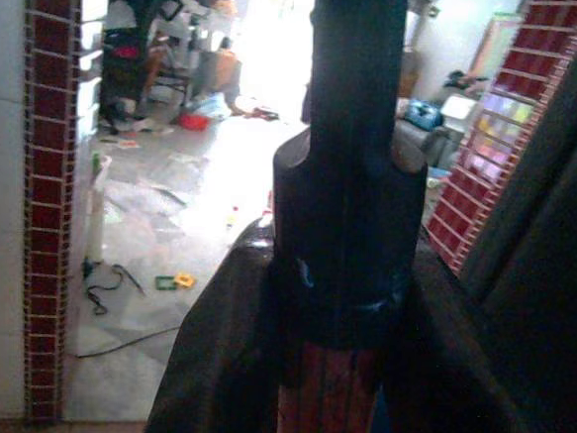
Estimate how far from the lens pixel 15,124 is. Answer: Pixel 15,124 is at a depth of 0.640 m.
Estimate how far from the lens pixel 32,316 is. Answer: Pixel 32,316 is at a depth of 0.803 m.
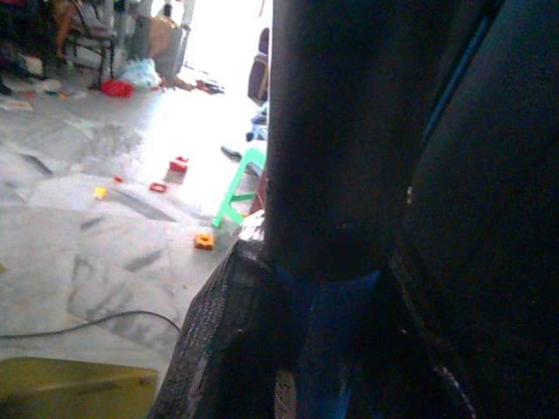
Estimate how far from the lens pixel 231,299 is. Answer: Pixel 231,299 is at a depth of 0.062 m.
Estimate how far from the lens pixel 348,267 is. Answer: Pixel 348,267 is at a depth of 0.062 m.
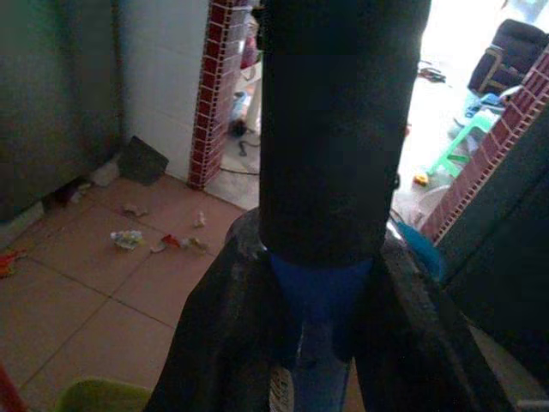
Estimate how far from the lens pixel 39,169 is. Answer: Pixel 39,169 is at a depth of 0.982 m.
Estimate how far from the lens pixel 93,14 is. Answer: Pixel 93,14 is at a depth of 0.978 m.
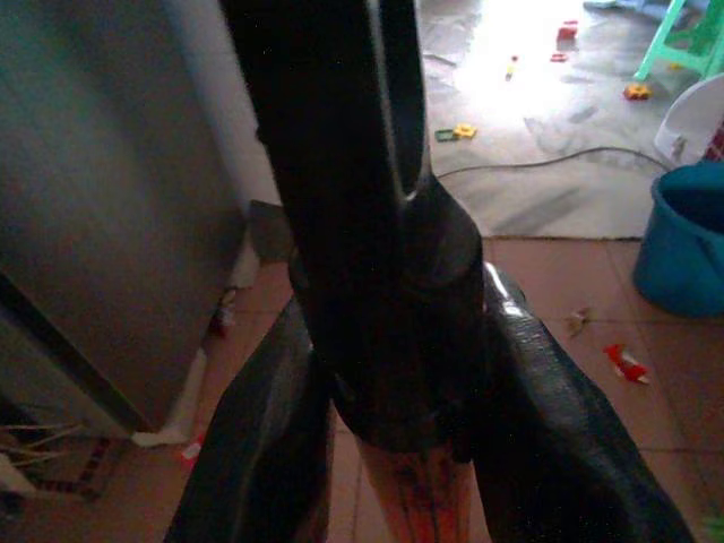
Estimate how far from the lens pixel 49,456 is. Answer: Pixel 49,456 is at a depth of 0.776 m.
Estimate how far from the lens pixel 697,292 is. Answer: Pixel 697,292 is at a depth of 0.924 m.
